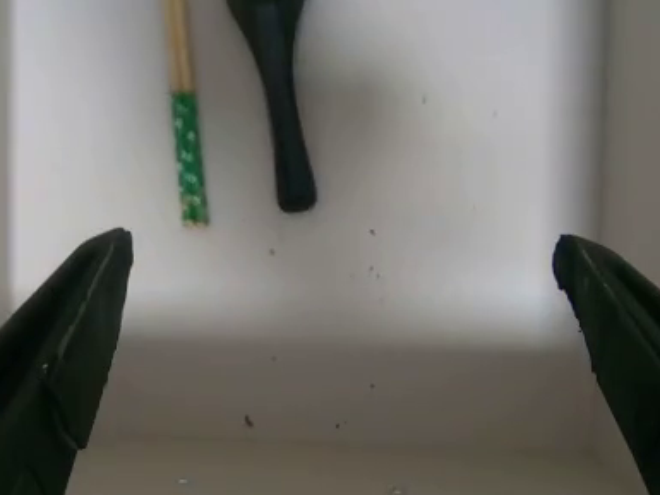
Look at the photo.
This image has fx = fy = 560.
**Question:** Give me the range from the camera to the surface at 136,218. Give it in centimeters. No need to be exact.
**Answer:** That's 26 cm.

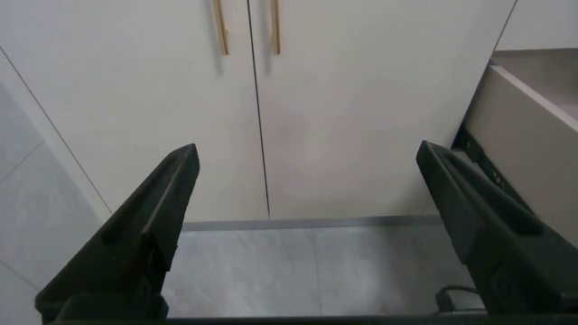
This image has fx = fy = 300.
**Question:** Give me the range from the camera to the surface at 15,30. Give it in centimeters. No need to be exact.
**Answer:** That's 40 cm.

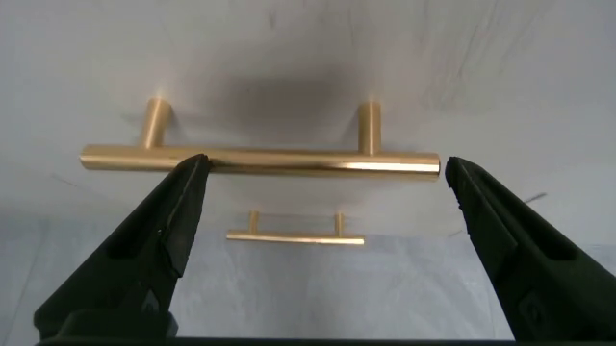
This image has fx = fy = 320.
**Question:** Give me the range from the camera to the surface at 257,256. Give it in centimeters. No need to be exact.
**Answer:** That's 47 cm.

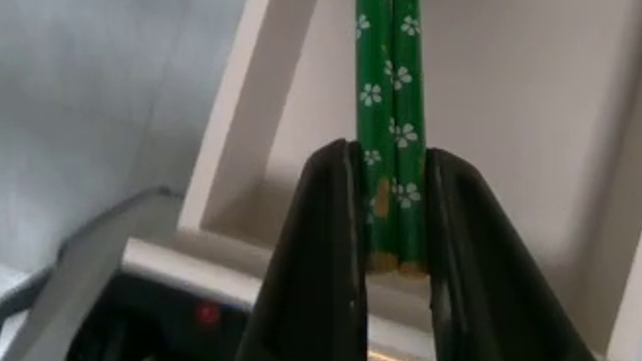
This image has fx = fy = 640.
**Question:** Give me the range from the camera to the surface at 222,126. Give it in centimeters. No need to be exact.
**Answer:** That's 47 cm.

